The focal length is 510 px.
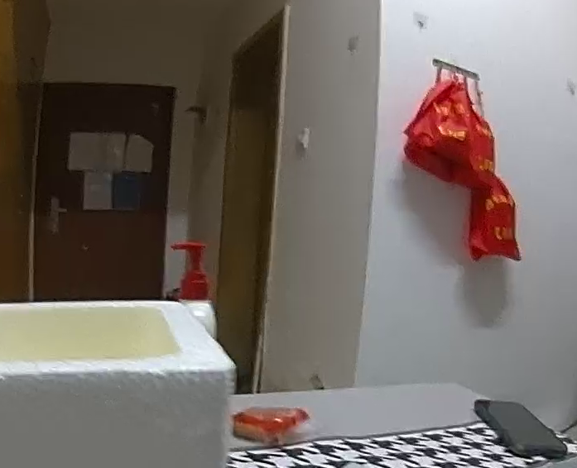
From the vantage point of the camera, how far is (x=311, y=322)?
190.1 centimetres

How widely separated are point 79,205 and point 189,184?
873mm

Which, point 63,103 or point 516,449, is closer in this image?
point 516,449

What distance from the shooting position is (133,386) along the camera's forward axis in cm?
17.6

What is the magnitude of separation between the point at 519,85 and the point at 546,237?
0.61 m

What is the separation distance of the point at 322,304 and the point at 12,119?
192.5 centimetres

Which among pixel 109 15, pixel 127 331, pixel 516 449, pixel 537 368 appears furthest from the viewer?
pixel 109 15

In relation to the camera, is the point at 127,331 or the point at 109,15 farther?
the point at 109,15

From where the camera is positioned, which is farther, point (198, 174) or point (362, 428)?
point (198, 174)

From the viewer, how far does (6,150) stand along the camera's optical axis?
235.5 cm

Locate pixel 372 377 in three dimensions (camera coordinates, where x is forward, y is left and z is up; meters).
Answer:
(1.589, -0.275, -0.455)

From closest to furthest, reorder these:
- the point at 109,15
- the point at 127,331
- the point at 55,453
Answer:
1. the point at 55,453
2. the point at 127,331
3. the point at 109,15

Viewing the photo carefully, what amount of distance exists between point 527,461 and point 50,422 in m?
0.51

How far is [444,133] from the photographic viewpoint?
4.946ft

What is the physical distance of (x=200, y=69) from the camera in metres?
4.00

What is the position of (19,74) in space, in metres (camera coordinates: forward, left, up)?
(2.496, 1.440, 0.987)

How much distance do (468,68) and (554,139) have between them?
506 mm

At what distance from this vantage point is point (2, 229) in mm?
2378

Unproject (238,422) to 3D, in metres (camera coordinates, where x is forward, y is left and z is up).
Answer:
(0.503, 0.052, -0.195)

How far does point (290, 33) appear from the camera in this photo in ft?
7.49

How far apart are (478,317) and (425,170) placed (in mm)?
564

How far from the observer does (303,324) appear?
195.0 cm

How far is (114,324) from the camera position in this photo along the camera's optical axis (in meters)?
0.32
